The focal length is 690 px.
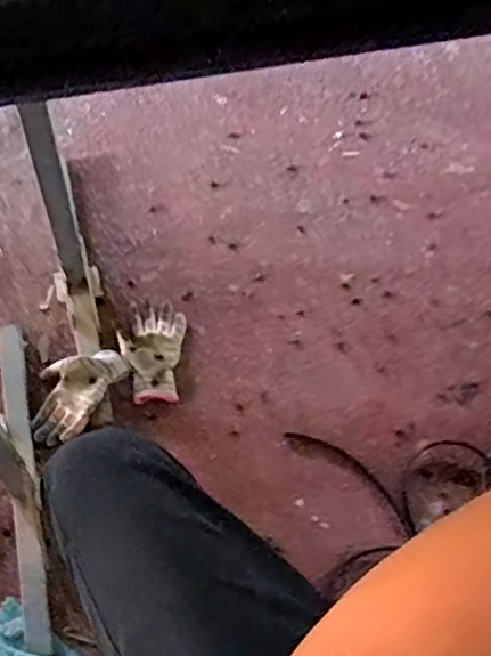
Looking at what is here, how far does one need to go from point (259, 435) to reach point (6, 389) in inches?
17.63

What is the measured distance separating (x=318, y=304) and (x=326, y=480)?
361 mm

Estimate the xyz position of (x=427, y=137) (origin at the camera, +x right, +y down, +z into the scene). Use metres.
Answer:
(0.362, -0.366, 1.629)

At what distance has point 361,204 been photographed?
1542mm

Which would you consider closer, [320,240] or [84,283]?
[84,283]

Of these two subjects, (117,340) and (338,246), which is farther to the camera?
(338,246)

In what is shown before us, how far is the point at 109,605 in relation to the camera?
486 millimetres

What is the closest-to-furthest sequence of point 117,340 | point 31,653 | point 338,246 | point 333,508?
point 31,653, point 333,508, point 117,340, point 338,246

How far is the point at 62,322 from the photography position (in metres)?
1.265

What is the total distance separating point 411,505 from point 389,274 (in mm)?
458

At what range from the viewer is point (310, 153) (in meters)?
1.584

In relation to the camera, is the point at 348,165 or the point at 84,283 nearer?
the point at 84,283

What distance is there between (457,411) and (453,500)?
0.162 metres

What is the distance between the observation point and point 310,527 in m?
1.103

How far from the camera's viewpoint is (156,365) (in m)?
1.229

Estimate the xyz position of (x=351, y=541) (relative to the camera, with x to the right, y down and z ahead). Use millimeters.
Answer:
(172, 345, 1096)

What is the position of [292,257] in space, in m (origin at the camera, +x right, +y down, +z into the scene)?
(0.082, -0.122, 1.424)

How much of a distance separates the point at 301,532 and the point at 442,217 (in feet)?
2.355

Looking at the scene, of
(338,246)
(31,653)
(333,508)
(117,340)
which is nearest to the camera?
(31,653)

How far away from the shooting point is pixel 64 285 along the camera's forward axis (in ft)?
4.336

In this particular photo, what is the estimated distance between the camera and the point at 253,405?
3.990 ft

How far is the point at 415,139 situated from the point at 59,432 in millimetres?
977

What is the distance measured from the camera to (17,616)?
3.161ft
